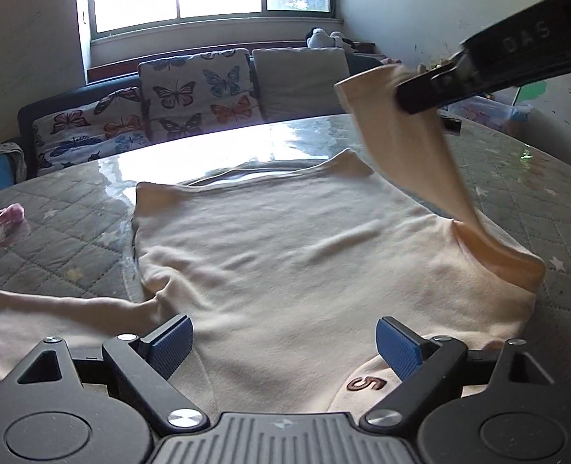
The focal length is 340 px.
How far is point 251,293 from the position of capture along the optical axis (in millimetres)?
246

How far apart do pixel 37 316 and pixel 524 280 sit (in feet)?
1.276

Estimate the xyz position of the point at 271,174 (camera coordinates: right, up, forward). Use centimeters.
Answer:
(-1.7, 7.3, 42.9)

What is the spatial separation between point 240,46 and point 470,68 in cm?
249.9

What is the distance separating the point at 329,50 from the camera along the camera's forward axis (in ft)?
6.122

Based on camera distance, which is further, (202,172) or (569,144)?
(569,144)

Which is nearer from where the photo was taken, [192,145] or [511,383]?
[511,383]

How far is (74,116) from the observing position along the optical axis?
1.413 m

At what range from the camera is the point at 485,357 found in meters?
0.085

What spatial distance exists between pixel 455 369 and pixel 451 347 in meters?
0.012

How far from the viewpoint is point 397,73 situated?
0.179 m

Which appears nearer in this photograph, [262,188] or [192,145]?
[262,188]

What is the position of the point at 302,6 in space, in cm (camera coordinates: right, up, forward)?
(15.2, 198.7, 251.9)

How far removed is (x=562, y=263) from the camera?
0.847 ft

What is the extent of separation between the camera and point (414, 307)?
221 mm

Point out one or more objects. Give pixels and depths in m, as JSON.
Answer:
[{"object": "grey quilted table", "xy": [73, 228], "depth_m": 0.332}, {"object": "cream long-sleeved shirt", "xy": [297, 264], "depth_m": 0.274}]

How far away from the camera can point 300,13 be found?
250.0 cm

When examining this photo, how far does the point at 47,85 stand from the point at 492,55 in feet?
6.838
